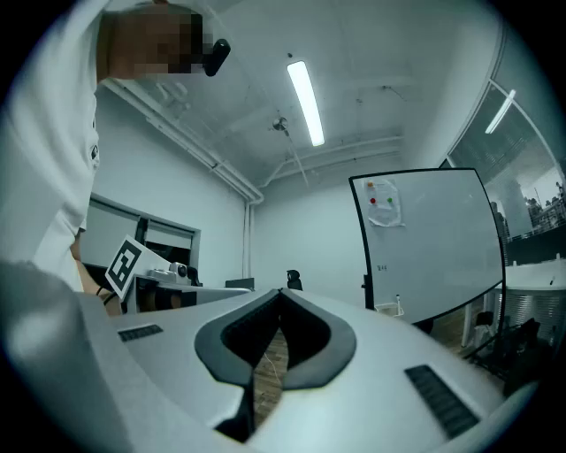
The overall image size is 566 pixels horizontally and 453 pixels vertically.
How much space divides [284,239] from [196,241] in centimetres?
168.1

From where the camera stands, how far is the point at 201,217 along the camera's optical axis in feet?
6.43

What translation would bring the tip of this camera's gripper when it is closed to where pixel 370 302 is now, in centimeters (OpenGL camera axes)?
(45.1, -34.1, -44.0)

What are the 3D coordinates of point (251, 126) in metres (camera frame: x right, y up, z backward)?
(-0.576, 1.799, -2.089)

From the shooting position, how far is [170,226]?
154.1cm

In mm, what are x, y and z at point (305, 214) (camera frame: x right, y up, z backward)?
(485, 210, -2850)

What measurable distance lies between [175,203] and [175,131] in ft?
3.25

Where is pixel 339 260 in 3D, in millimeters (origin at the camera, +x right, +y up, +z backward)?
(1054, -683, -2355)

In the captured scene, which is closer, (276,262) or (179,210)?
(179,210)

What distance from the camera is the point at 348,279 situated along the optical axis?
2.21m

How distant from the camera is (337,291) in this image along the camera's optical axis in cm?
220.6

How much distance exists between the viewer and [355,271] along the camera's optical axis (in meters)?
2.20

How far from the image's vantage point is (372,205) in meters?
0.67

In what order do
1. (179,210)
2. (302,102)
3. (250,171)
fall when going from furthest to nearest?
1. (250,171)
2. (179,210)
3. (302,102)

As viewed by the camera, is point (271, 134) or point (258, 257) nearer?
point (271, 134)

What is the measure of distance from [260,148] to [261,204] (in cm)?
133.5

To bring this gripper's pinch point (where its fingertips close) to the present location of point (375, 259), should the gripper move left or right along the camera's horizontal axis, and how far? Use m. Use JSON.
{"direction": "right", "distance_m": 0.483}

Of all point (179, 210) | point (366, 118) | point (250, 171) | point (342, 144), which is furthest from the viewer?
point (250, 171)

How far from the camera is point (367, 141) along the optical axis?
226.2cm

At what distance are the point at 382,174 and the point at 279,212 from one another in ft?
8.16

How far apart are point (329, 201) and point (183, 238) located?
279.2 cm

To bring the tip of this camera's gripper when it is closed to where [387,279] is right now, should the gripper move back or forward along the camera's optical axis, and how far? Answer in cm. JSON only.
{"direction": "forward", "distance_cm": 44.2}

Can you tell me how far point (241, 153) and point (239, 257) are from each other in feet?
7.38

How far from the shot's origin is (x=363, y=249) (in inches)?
88.85

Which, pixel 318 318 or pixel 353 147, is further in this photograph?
pixel 353 147

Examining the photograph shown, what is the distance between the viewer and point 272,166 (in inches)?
124.19

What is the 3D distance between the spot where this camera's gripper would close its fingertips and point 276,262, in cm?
273.7
